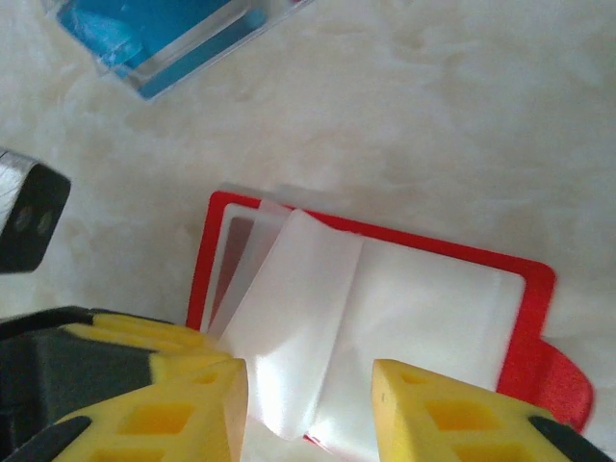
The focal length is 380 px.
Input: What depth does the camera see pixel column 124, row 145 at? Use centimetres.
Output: Estimated at 22.8 cm.
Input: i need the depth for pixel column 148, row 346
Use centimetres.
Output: The depth is 13.8 cm.
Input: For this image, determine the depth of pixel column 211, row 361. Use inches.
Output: The camera is 5.4 in from pixel column 211, row 361.
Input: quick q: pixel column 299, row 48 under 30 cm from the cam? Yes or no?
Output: Yes.
